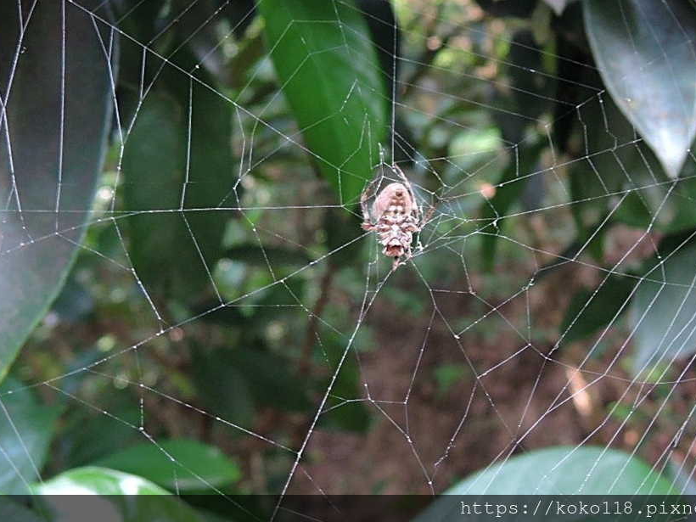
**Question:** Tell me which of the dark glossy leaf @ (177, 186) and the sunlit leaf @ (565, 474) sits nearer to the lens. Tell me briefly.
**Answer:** the sunlit leaf

